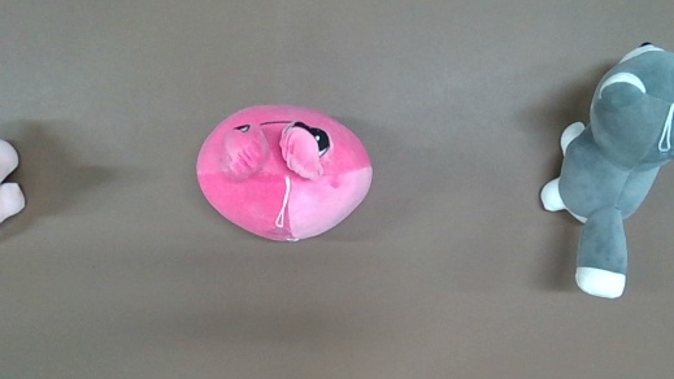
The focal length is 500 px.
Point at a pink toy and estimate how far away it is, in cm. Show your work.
Pixel: (285, 171)
Edges: (211, 135), (355, 207)
Apparent size = sqrt((355 - 211)^2 + (207 - 135)^2) = 161 px
Physical size: about 16.8 cm
Distance from the camera = focal length * physical size / apparent size = 500 * 16.8 / 161 = 52.2 cm
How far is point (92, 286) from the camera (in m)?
0.664
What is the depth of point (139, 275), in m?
0.661
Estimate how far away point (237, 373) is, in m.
0.687
